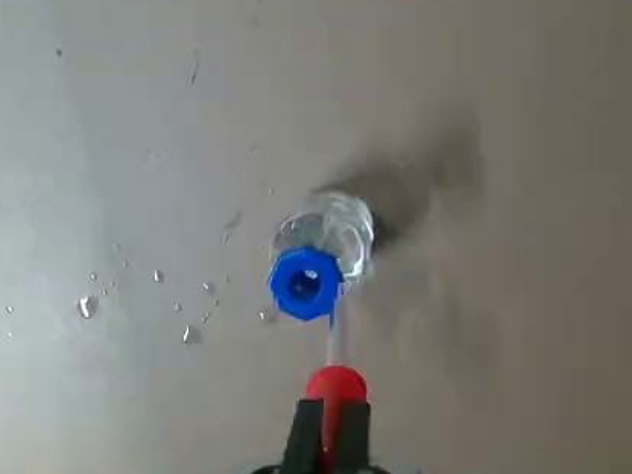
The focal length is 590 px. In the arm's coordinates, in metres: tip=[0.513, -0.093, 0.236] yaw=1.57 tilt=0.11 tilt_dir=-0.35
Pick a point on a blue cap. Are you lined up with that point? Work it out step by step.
Blue cap: pixel (307, 278)
Where the gripper would land: (366, 252)
Offset right in the image ≈ -0.027 m
Offset up in the image ≈ -0.003 m
Image right, in the arm's axes = (cos(yaw), sin(yaw)) = (cos(1.57), sin(1.57)) = (0.001, 1.000)
Image up, in the arm's axes = (-sin(yaw), cos(yaw)) = (-1.000, 0.001)
Move = offset right × image right + offset up × image up = -0.027 × (0.001, 1.000) + (-0.003) × (-1.000, 0.001) = (0.003, -0.027) m
New position = tip + move = (0.513, -0.093) + (0.003, -0.027) = (0.516, -0.120) m
Length of the move = √(0.003² + (-0.027)²) = 0.027 m
Lined up (within 0.02 m)? 0.027 ≥ 0.02, so no
